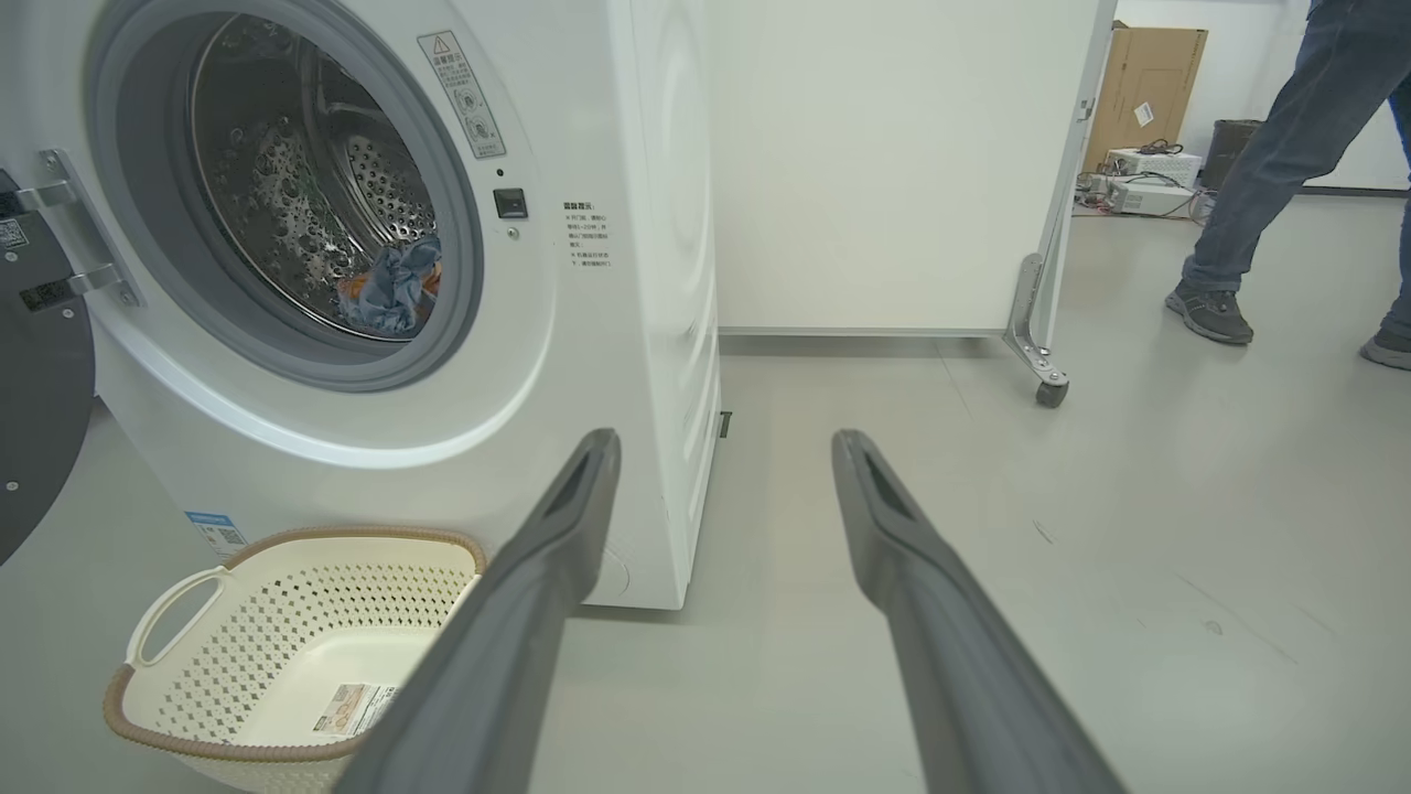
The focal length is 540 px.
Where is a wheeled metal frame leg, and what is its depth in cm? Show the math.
Location: (1051, 395)
Endpoints: (1019, 278), (1046, 406)
Size in pixels = sqrt((1046 - 1019)^2 + (406 - 278)^2) = 131 px
True size ≈ 25.6 cm
Depth = focal length * true size / size in pixels = 540 * 25.6 / 131 = 105.5 cm
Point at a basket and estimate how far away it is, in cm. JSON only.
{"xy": [271, 682], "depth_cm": 58.4}
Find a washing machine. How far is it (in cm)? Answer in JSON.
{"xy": [428, 141], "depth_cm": 38.9}
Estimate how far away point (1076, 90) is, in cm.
84.0
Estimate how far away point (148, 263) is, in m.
0.468
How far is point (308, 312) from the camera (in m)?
0.572
